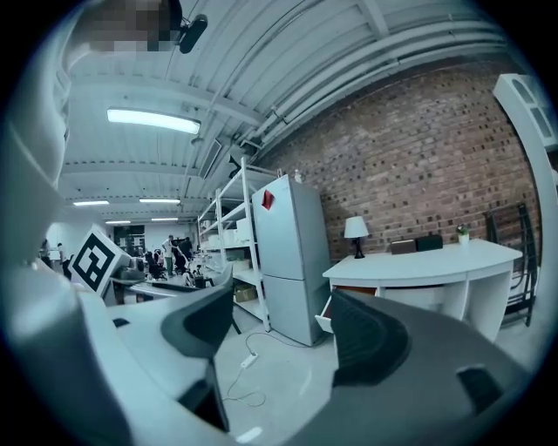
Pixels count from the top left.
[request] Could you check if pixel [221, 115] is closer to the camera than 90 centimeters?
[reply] No
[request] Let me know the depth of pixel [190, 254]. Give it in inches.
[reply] Its depth is about 181.3 inches.
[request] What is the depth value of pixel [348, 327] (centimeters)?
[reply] About 6.4 centimeters.
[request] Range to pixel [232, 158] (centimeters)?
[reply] Approximately 204.5 centimeters.
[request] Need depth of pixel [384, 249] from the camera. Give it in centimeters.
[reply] Estimated at 101.0 centimeters.
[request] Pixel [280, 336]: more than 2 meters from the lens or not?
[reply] No
